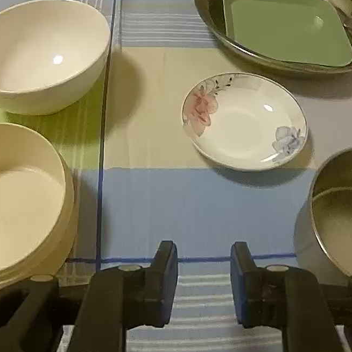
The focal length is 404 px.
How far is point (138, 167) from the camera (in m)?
0.31
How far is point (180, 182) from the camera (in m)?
0.31
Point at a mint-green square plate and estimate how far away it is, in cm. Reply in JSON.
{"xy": [286, 27], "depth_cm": 43.8}
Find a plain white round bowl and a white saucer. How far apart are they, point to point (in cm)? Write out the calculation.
Plain white round bowl: at (38, 54), depth: about 34.1 cm
White saucer: at (244, 122), depth: about 34.8 cm
Difference across the image: about 19.8 cm
Depth difference = 34.8 - 34.1 = 0.7 cm
Total distance = sqrt(difference across the image^2 + depth difference^2) = sqrt(19.8^2 + 0.7^2) = 19.8 cm
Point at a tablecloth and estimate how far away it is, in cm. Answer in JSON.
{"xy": [162, 188], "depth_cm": 30.4}
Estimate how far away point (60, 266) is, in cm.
25.1
